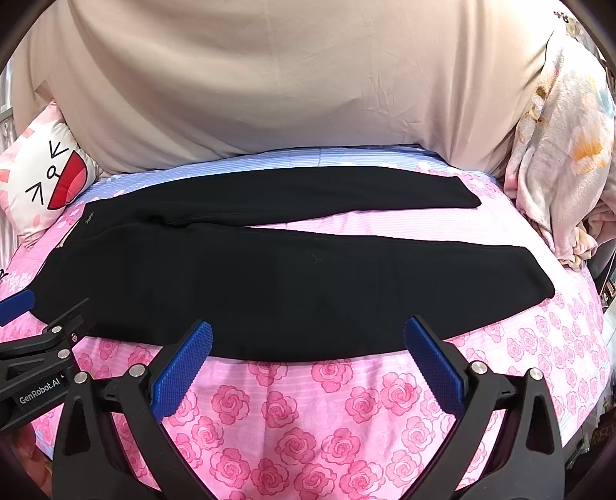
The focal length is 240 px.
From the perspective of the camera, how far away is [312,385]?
0.606 feet

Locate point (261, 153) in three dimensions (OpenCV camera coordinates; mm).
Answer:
(-115, -242, 544)

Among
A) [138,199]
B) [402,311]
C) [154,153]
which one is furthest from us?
[154,153]

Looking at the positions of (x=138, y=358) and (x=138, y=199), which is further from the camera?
(x=138, y=199)

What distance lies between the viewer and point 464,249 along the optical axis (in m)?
0.305

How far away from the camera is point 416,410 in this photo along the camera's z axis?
158 millimetres

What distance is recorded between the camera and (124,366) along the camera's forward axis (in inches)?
6.83

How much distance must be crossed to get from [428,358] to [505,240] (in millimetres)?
406

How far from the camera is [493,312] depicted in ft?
0.737

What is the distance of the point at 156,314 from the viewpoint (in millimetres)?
225

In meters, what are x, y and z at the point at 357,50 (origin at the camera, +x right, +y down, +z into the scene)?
(0.091, -0.368, 0.310)

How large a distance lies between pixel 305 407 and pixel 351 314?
0.353 feet

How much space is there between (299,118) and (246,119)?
0.112 m

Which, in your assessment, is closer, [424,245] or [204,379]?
[204,379]

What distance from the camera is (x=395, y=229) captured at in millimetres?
345

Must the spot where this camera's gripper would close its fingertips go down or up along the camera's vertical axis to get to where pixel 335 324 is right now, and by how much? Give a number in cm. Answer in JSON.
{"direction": "down", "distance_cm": 3.8}

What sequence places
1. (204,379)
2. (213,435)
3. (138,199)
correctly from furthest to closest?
(138,199), (204,379), (213,435)

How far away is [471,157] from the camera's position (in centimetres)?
47.0

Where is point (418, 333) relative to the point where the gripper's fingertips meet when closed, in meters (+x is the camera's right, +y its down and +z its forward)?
(0.050, 0.002, -0.033)

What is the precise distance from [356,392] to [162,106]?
0.608 meters

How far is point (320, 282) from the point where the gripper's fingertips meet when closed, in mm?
139

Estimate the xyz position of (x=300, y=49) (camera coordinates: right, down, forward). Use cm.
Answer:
(-1.2, -36.3, 31.0)

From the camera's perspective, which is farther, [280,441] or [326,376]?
[326,376]

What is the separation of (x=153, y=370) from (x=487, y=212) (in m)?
0.560

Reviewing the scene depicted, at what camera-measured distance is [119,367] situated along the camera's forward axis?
6.74 inches

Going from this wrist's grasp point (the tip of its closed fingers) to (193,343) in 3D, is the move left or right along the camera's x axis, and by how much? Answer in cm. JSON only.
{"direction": "left", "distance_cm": 5.2}

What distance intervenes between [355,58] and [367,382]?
497 mm
